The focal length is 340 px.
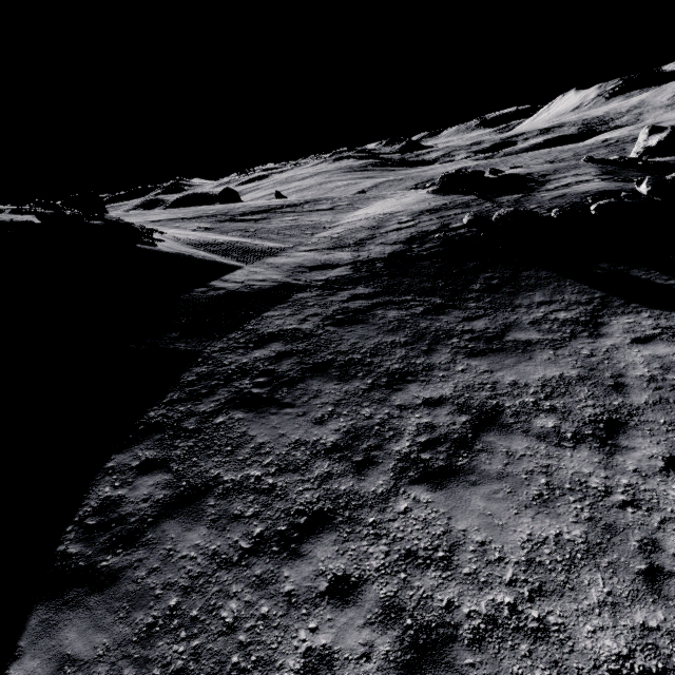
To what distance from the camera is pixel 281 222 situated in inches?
919

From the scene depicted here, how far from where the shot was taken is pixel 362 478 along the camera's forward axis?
6016 millimetres

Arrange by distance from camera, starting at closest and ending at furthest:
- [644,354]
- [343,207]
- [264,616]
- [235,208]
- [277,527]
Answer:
[264,616], [277,527], [644,354], [343,207], [235,208]

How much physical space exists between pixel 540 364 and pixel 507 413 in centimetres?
211

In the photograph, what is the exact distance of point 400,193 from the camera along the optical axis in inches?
1158

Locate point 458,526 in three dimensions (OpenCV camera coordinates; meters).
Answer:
(1.83, 2.87, 5.12)

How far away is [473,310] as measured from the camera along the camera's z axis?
11.0 meters

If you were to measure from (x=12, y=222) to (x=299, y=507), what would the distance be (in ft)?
52.0

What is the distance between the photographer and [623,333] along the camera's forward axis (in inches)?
351

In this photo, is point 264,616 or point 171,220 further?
point 171,220

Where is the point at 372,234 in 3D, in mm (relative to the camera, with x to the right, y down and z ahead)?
(1935, -5632, 18484)

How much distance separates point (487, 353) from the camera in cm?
888

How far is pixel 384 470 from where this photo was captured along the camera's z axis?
6129 millimetres

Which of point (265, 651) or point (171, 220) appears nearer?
point (265, 651)

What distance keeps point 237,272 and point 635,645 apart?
1498cm

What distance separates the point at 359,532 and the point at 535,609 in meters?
2.37

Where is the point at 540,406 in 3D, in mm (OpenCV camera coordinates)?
(4256, 1448, 7074)

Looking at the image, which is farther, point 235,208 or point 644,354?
point 235,208

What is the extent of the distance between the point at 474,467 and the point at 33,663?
6.57 m

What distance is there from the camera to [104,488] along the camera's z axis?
5973 mm

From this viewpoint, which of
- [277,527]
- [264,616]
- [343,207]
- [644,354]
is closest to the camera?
[264,616]

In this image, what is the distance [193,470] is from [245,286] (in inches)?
333

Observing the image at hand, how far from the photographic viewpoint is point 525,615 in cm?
412
